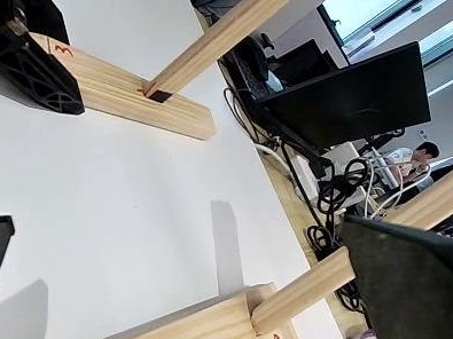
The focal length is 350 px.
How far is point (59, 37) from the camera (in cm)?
24.3
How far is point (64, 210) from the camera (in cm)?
20.0
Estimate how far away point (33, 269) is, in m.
0.17
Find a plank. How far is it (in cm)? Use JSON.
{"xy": [111, 91], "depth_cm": 26.6}
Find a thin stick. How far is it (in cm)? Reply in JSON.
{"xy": [254, 10], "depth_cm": 23.9}
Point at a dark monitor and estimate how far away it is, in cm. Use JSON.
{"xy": [374, 96], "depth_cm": 62.4}
